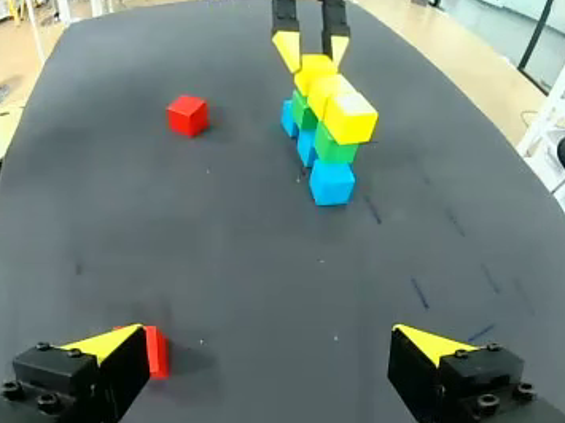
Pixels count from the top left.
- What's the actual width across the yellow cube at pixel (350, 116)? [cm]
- 4.3 cm.
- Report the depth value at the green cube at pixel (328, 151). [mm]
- 282 mm.
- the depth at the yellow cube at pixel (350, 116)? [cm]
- 24.5 cm.
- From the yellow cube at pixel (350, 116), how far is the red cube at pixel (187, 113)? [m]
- 0.169 m.
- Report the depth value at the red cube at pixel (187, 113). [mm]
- 322 mm.
